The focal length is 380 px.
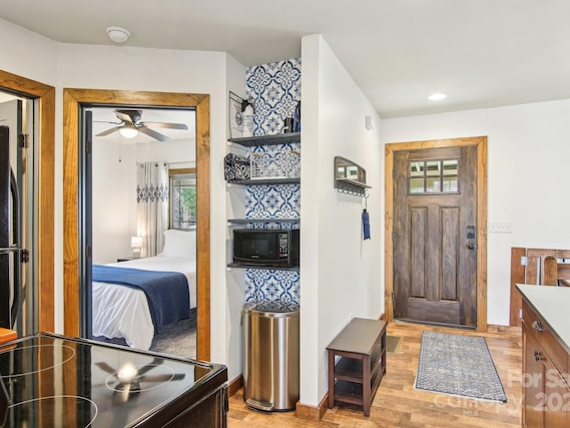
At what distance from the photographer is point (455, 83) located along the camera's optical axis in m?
3.34

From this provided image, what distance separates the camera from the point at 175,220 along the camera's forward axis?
6.13 m

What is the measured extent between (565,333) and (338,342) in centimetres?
149

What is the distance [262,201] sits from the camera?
9.79ft

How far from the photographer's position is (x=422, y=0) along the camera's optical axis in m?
2.03

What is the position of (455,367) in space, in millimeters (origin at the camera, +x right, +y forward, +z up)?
(1407, 3148, -1266)

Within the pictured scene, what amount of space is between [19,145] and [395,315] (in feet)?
13.1

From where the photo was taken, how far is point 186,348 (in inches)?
141

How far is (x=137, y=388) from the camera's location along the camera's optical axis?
92 centimetres

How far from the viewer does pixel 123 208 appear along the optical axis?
6.32 metres

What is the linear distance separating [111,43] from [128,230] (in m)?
4.27

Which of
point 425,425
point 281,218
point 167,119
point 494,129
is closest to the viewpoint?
point 425,425

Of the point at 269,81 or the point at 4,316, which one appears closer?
the point at 4,316

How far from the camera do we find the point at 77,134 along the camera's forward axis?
103 inches

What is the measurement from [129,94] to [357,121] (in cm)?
187

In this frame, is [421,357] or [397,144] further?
[397,144]

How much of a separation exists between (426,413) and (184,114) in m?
3.97

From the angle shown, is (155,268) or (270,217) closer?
(270,217)

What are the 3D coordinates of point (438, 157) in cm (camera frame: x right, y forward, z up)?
(173, 431, 63)

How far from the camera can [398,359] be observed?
132 inches

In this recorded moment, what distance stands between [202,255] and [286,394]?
1079 millimetres

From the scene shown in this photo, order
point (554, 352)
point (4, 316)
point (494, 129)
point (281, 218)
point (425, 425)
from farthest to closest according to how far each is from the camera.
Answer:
point (494, 129)
point (281, 218)
point (425, 425)
point (4, 316)
point (554, 352)

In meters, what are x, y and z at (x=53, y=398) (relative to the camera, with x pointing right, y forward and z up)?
(-0.52, 0.86, -0.41)
